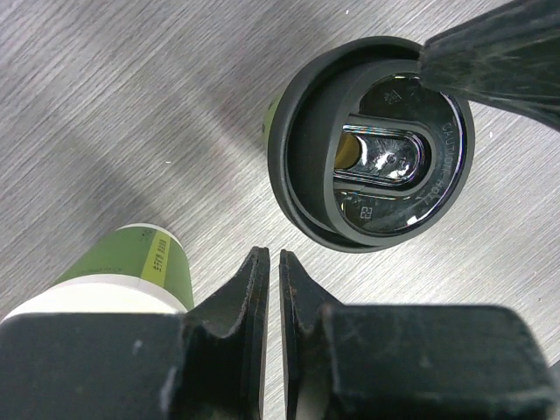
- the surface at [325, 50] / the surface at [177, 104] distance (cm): 10.5
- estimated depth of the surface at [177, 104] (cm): 22.0
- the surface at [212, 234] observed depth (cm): 25.3
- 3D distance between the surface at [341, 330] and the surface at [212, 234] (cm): 22.6
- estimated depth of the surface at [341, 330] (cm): 3.4
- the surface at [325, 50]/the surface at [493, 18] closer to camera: surface at [493, 18]
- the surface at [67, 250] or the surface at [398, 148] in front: surface at [398, 148]
